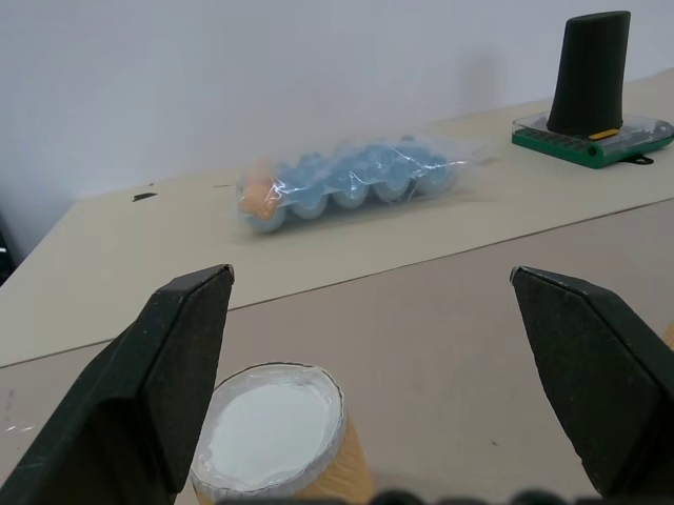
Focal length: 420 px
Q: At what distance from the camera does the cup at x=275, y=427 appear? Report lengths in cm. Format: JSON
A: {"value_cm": 13.3}
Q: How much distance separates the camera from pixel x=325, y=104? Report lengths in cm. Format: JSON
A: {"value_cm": 63.8}
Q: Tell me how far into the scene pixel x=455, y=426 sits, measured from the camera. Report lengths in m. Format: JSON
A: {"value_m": 0.213}
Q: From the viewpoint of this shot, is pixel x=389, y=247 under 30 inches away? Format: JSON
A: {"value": true}
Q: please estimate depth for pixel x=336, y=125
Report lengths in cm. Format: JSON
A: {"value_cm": 65.3}
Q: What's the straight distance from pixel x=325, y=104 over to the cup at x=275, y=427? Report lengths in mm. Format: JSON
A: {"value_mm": 581}
